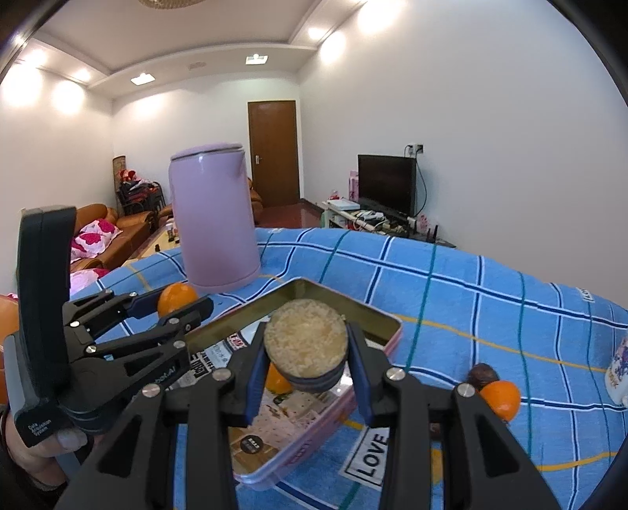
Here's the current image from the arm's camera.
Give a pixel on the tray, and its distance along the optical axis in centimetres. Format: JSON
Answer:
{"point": [355, 306], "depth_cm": 26}
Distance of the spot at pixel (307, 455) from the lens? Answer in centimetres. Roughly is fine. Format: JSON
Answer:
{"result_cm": 14}
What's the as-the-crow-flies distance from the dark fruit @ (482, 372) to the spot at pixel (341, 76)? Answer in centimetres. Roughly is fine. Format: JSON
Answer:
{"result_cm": 320}
